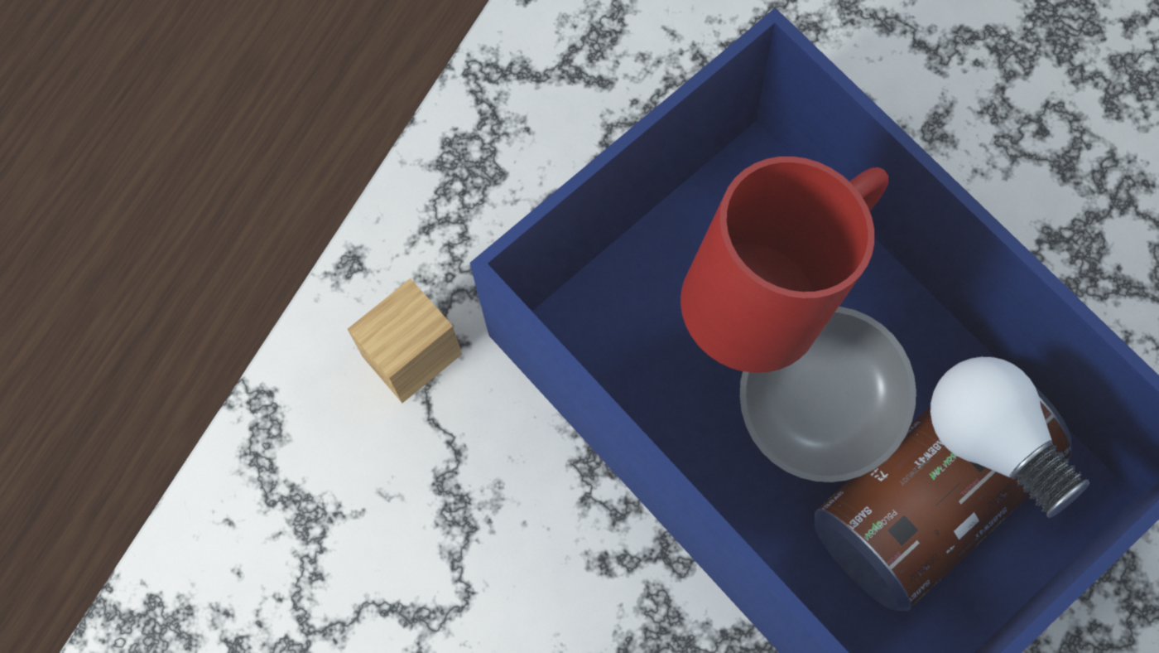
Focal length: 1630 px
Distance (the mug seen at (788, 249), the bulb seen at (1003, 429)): 13.8 cm
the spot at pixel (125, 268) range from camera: 163.2 cm
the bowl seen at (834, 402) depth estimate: 82.4 cm
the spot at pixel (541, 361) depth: 80.3 cm
